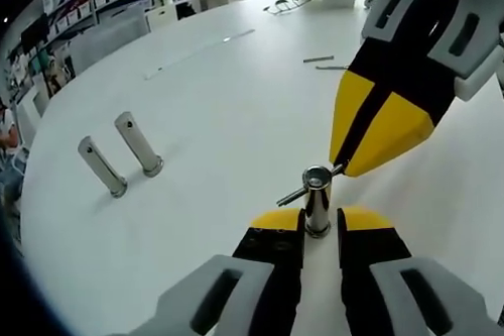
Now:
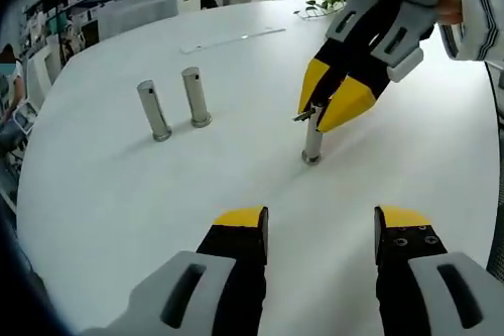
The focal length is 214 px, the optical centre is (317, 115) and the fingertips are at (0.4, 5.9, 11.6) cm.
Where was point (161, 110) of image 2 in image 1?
[108, 165]
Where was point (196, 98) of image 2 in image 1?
[137, 146]
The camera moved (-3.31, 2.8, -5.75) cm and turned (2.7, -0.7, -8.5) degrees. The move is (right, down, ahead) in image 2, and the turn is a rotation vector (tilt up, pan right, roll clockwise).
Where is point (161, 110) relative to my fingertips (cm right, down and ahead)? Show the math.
Same point in image 1: (108, 165)
Lens distortion: too large to triangulate
Depth by eye ≈ 18.1 cm
Right of the camera ≈ -16.5 cm
Down from the camera ≈ -0.5 cm
Offset = (right, down, depth) − fingertips = (-16.5, -0.5, 18.1) − (0.4, 5.9, 11.6) = (-16.9, -6.4, 6.5) cm
Would the fingertips close on that exact spot? no
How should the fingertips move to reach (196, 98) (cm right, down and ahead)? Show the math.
Same point in image 1: (137, 146)
Lens distortion: too large to triangulate
Depth by eye ≈ 19.6 cm
Right of the camera ≈ -12.6 cm
Down from the camera ≈ -1.7 cm
Offset = (right, down, depth) − fingertips = (-12.6, -1.7, 19.6) − (0.4, 5.9, 11.6) = (-13.0, -7.6, 8.0) cm
Would the fingertips close on that exact spot? no
